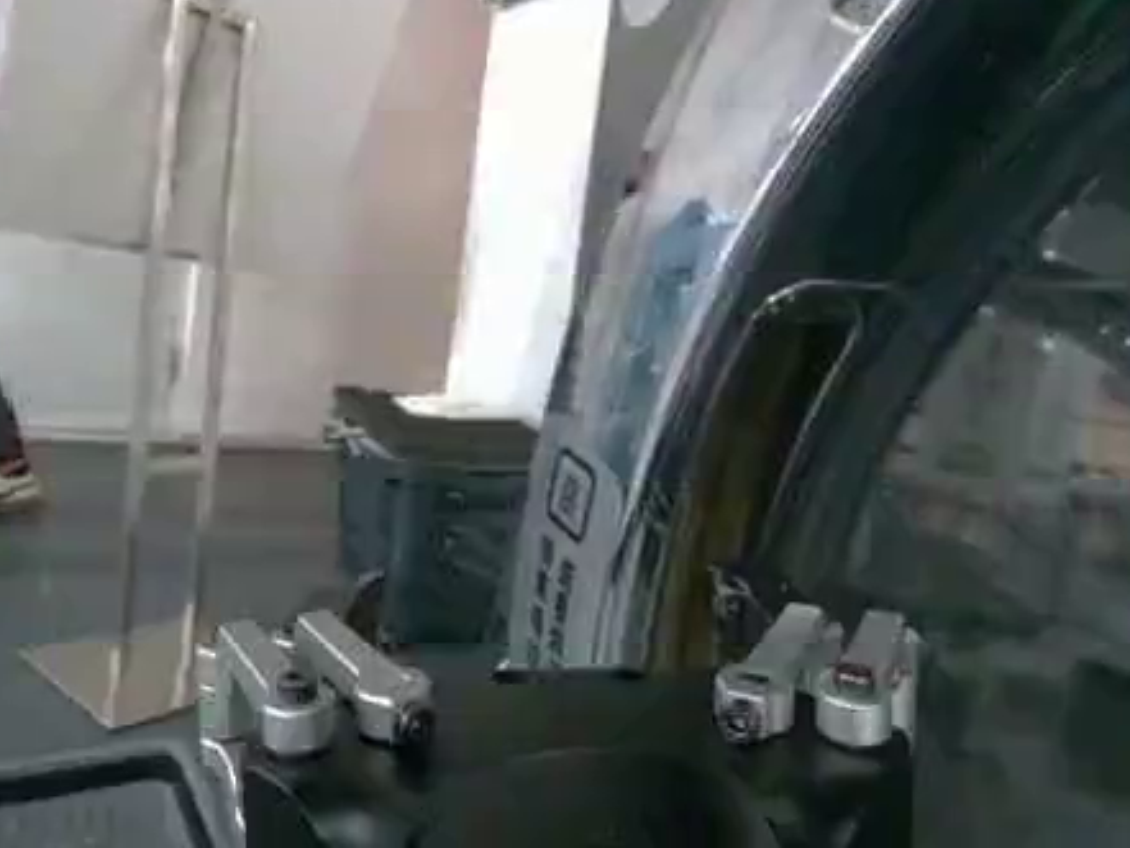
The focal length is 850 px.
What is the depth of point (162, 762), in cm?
69.6
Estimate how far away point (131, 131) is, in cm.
117.9
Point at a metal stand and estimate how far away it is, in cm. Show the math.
Location: (124, 672)
Edges: (99, 718), (253, 25)
Size in the image = sqrt((253 - 99)^2 + (718 - 25)^2) = 710 px
Real size ≈ 102.6 cm
Distance from the camera = focal length * real size / size in the image = 850 * 102.6 / 710 = 122.8 cm
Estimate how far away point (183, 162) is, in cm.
123.1
